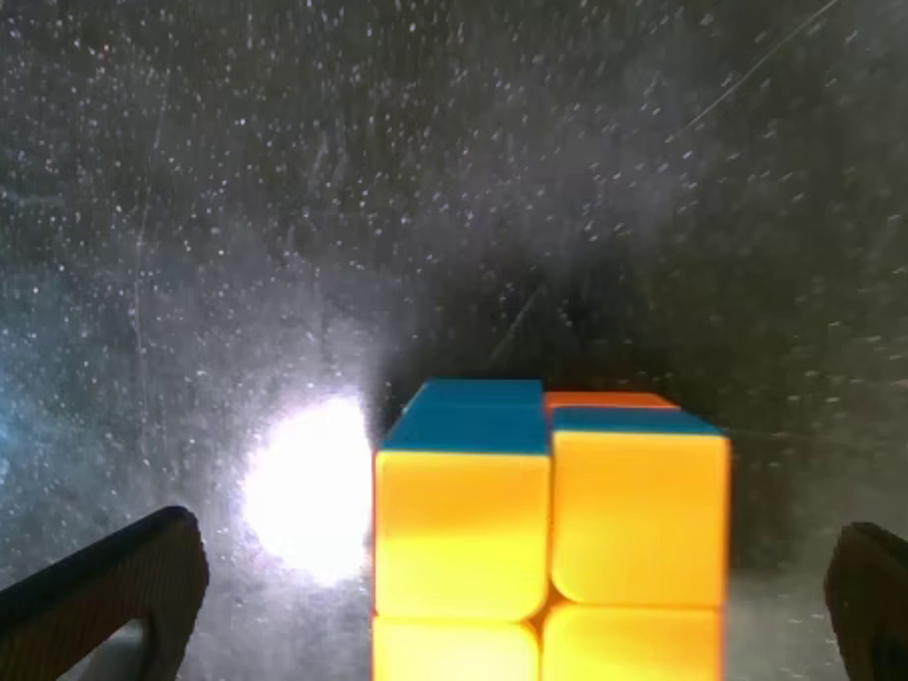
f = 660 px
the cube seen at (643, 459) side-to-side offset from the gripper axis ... Right: 1.7 cm
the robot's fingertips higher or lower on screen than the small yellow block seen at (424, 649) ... Higher
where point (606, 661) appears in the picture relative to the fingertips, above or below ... Below
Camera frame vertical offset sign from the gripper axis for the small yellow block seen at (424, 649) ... Down
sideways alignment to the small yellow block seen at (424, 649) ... Left: 1.3 cm
